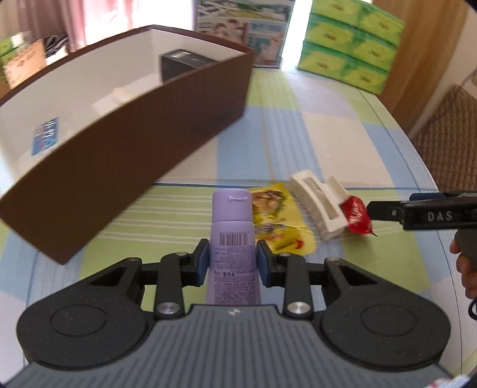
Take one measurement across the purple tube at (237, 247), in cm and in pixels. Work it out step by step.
Real size ~ 2.7 cm
Opposite edges: (210, 247), (255, 247)
Size in the image = 255 - 210 = 45 px
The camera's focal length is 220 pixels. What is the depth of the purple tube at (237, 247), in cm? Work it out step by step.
Distance = focal length * real size / size in the image = 220 * 2.7 / 45 = 13.2 cm
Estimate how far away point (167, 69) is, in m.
0.316
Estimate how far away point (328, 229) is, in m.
0.219
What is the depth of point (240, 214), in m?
0.140
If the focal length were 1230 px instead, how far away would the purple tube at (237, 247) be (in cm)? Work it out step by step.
Distance = focal length * real size / size in the image = 1230 * 2.7 / 45 = 73.8 cm
